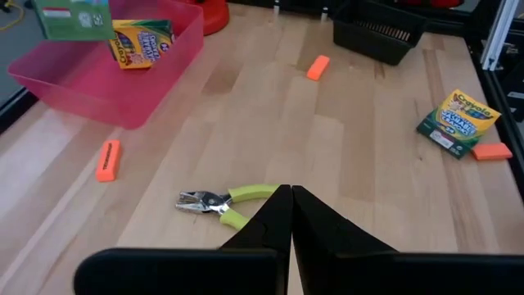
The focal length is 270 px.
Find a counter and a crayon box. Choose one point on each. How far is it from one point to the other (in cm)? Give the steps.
Counter: at (270, 130), depth ~ 39.3 cm
Crayon box: at (457, 121), depth ~ 37.8 cm
Gap in the image plane ~ 26.8 cm
Depth gap = 39.3 - 37.8 = 1.5 cm
Straight-line distance = sqrt(gap in the image plane**2 + depth gap**2) = sqrt(26.8**2 + 1.5**2) = 26.8 cm
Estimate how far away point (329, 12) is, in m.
0.578
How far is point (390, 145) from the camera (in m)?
0.384
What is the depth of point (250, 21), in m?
0.569
